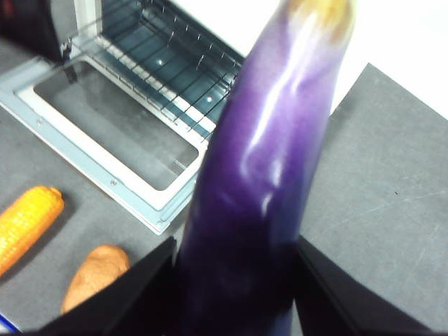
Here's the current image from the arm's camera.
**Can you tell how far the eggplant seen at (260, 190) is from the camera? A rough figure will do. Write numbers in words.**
Eighty-three millimetres

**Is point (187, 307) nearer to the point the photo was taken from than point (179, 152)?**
Yes

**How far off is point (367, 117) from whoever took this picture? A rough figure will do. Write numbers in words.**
Six hundred fifty-two millimetres

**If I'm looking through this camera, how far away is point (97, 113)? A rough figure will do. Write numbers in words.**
Four hundred seventy-five millimetres

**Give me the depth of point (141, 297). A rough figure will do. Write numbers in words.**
Eighty-one millimetres

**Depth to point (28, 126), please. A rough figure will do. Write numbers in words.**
Four hundred sixteen millimetres

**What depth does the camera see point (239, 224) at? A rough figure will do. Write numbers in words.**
Eighty-four millimetres

